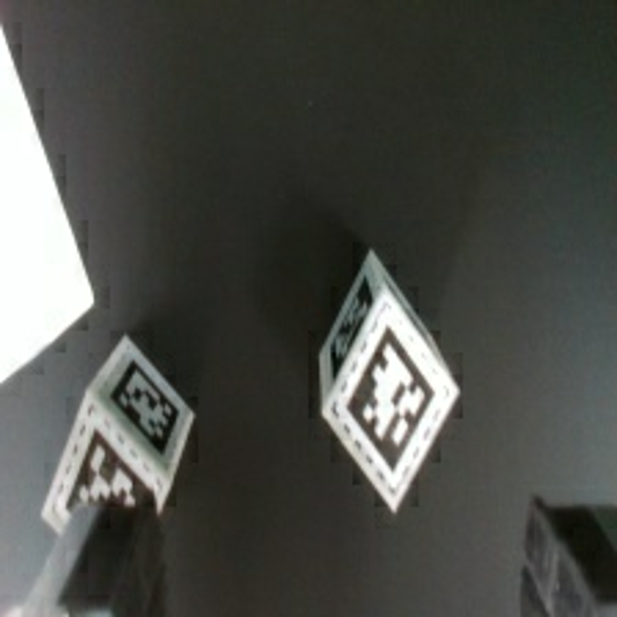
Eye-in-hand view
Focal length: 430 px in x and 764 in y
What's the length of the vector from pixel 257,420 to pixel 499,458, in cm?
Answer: Around 9.5 cm
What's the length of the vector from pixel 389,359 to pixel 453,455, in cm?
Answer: Around 5.4 cm
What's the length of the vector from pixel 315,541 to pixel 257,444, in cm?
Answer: Around 3.3 cm
